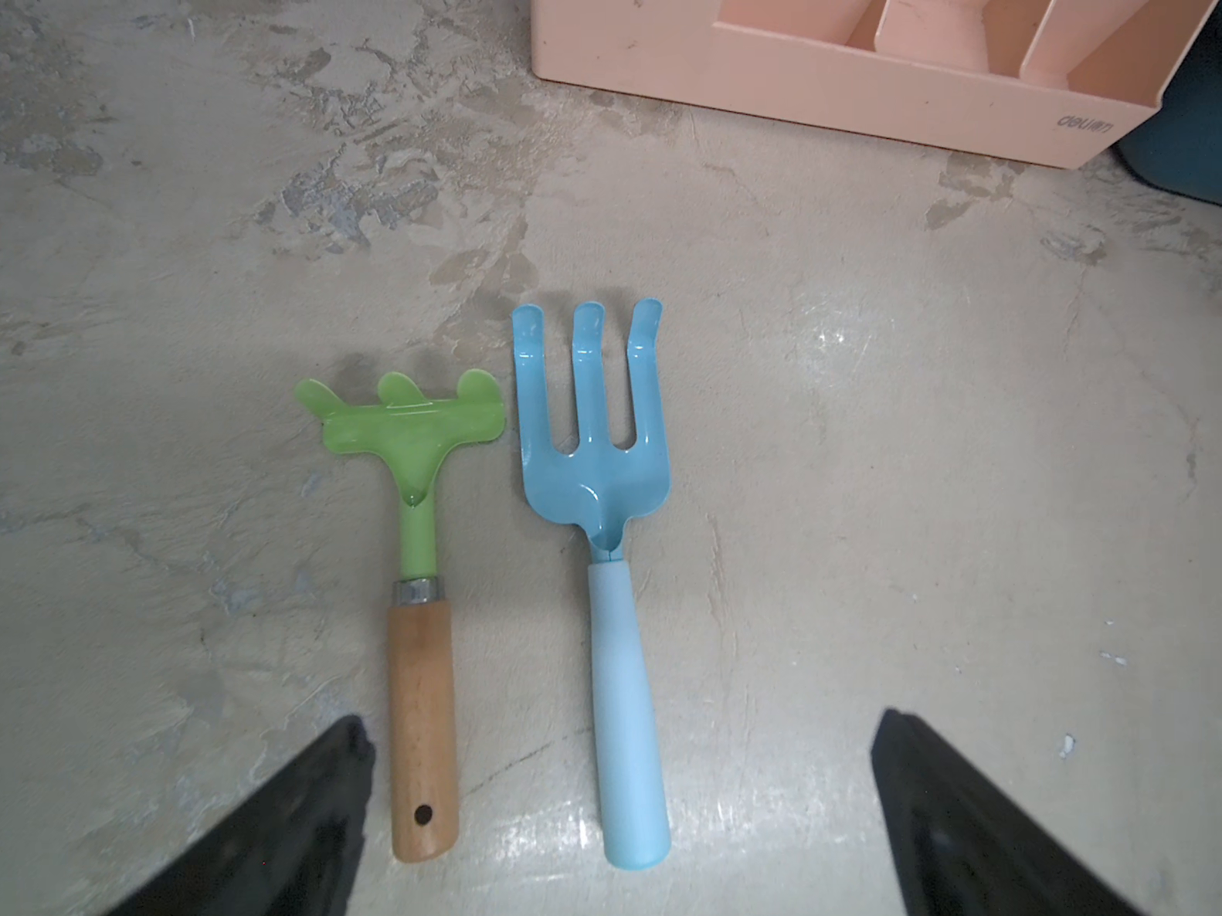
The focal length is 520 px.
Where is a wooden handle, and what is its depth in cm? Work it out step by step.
Pixel: (420, 658)
Endpoints: (391, 732), (454, 731)
Apparent span = sqrt((454 - 391)**2 + (732 - 731)**2) = 63 px
Physical span ~ 2.1 cm
Depth = focal length * physical span / apparent span = 520 * 2.1 / 63 = 17.3 cm
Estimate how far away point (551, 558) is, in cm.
22.0
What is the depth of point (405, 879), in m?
0.188
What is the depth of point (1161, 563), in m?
0.268
